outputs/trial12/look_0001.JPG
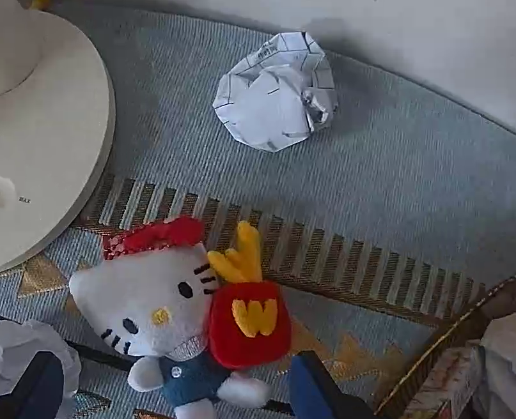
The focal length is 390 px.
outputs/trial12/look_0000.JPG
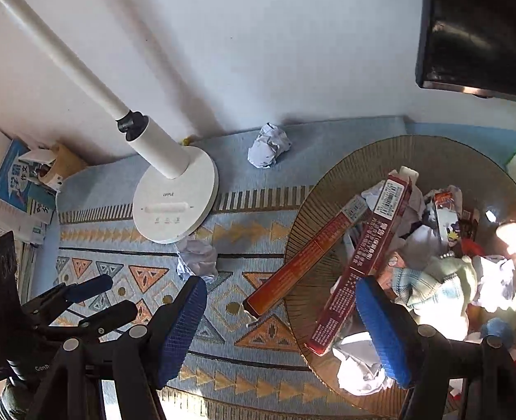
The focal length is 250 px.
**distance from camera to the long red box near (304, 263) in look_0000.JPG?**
approximately 7.6 in

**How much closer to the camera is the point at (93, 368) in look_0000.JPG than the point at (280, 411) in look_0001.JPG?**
4.3 in

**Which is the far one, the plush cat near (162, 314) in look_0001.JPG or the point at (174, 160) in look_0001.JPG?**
the point at (174, 160) in look_0001.JPG

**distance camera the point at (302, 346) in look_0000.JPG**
approximately 7.0 in

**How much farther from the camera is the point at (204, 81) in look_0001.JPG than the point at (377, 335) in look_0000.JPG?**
4.5 in

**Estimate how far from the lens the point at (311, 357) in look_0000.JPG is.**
approximately 6.7 in

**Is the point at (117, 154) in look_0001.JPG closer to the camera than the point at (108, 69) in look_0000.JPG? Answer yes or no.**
yes

